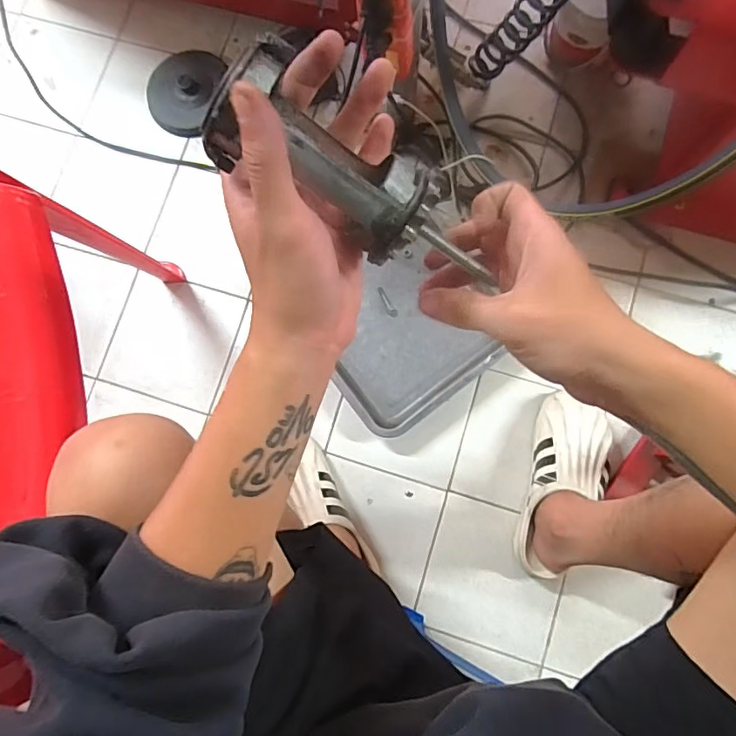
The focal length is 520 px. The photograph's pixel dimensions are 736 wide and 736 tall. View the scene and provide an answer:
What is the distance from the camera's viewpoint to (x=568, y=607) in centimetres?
78.3

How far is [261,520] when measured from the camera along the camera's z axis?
277 mm

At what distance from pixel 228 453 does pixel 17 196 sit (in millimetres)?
413

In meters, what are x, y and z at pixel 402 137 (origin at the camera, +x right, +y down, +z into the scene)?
(0.060, -0.404, 0.910)

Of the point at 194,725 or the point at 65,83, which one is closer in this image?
the point at 194,725

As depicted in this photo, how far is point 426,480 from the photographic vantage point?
818mm

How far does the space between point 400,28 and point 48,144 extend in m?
0.725

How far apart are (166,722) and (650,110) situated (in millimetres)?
1108

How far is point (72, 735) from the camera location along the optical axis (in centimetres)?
22.6

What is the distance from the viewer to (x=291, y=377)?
262 mm

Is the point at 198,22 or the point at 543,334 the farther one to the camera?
the point at 198,22

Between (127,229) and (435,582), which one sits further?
(127,229)

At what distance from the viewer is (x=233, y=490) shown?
0.263m

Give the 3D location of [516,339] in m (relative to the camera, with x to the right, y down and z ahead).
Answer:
(0.076, -0.014, 0.265)

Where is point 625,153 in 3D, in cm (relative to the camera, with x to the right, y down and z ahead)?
(44.8, -37.4, 90.1)

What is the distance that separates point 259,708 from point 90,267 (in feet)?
2.590

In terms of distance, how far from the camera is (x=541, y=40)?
932 mm

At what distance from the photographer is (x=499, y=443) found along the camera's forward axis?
0.817 meters

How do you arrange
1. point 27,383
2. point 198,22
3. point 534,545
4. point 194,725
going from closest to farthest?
point 194,725
point 27,383
point 534,545
point 198,22

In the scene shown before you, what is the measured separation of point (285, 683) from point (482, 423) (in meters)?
0.541

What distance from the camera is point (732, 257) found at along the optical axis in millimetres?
859

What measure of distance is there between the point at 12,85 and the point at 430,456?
1078 millimetres

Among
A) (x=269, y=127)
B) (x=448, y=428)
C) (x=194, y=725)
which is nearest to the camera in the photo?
(x=269, y=127)
